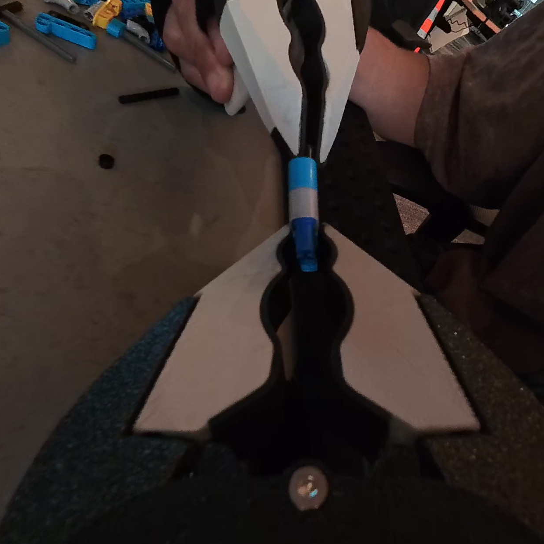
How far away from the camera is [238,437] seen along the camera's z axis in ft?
0.230

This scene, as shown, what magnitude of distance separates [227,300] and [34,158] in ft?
0.505

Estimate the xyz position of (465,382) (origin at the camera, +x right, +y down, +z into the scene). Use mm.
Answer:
(39, 22, 68)

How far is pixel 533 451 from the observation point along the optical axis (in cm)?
5.6

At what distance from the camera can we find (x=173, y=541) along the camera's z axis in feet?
0.162

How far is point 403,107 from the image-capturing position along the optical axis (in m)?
0.355

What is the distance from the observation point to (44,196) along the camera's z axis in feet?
0.590

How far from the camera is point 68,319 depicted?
6.13 inches

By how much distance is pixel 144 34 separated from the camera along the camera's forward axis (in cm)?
27.3

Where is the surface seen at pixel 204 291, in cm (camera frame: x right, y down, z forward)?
(-1.7, 0.5, 9.9)

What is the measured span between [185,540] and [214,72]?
0.184m

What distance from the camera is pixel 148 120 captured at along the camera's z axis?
23.8cm

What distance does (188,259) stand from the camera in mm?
194

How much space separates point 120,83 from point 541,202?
1.126 feet

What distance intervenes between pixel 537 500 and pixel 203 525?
49 mm

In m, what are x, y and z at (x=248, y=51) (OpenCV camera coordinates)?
(-0.008, -0.086, 0.135)
